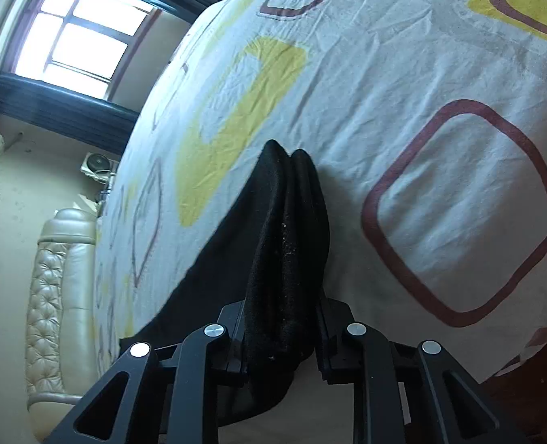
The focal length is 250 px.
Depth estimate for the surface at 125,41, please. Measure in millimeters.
1931 mm or so.
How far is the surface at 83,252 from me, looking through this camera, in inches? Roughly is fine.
Maybe 60 in.
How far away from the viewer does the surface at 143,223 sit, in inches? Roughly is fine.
I'd estimate 18 in.
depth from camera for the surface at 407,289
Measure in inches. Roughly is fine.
Roughly 4 in.
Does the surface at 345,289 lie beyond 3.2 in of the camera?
Yes
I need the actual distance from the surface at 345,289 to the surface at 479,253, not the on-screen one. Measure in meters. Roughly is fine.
The distance is about 0.07 m.
